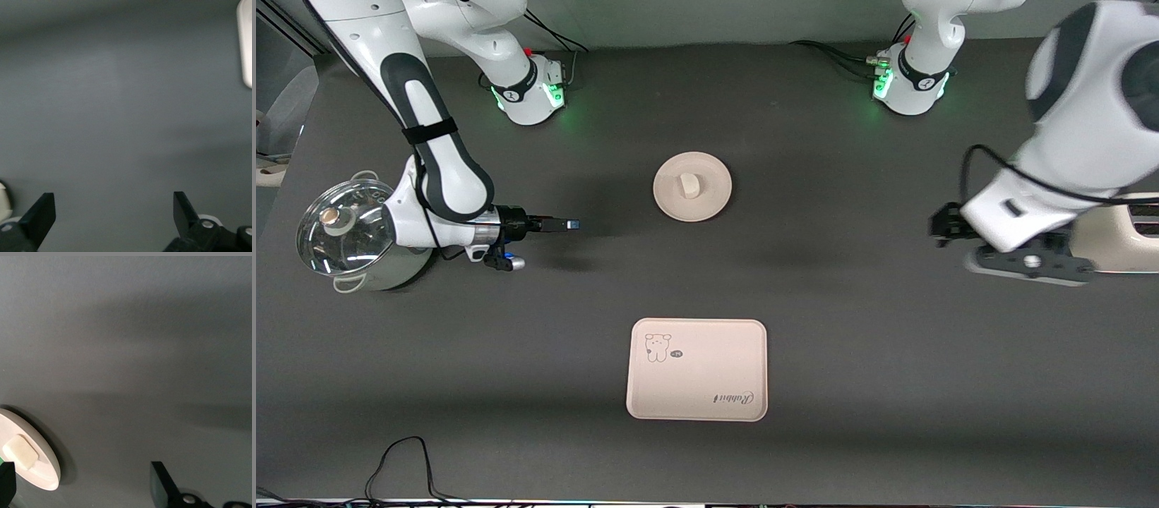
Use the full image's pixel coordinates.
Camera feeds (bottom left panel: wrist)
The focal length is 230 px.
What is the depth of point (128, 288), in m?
0.169
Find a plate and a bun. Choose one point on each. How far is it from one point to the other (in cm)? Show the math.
Plate: pixel (0, 426), depth ~ 44.2 cm
Bun: pixel (22, 452), depth ~ 40.7 cm
Gap across the image ~ 6.8 cm
Depth gap = 44.2 - 40.7 = 3.5 cm
Total distance = sqrt(gap across the image**2 + depth gap**2) = sqrt(6.8**2 + 3.5**2) = 7.6 cm
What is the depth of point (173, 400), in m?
0.204
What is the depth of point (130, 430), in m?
0.257
